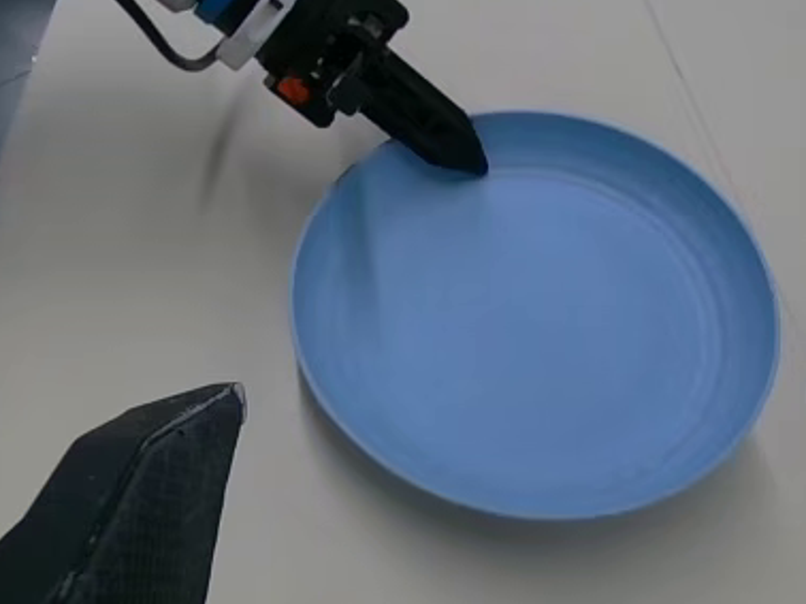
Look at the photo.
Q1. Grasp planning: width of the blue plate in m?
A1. 0.199 metres.

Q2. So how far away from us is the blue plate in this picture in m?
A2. 0.365 metres.

